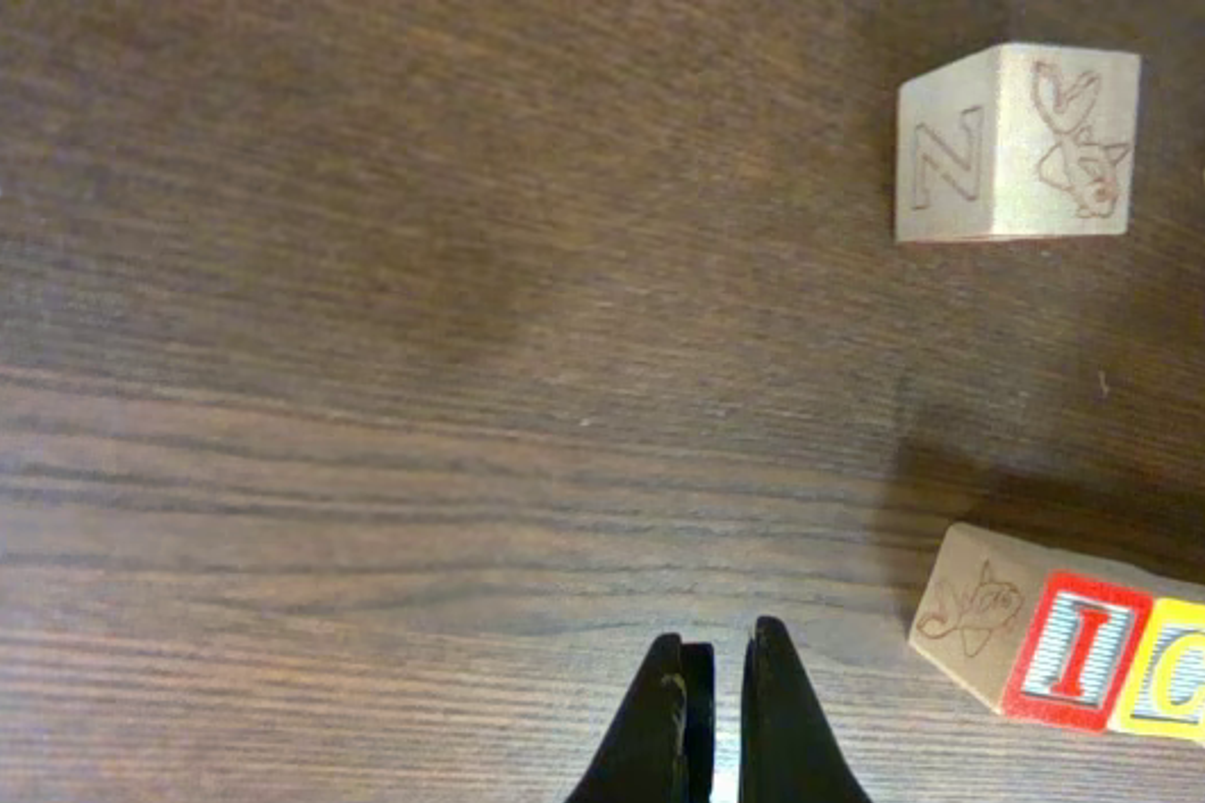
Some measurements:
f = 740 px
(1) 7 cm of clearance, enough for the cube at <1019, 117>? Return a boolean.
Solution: True
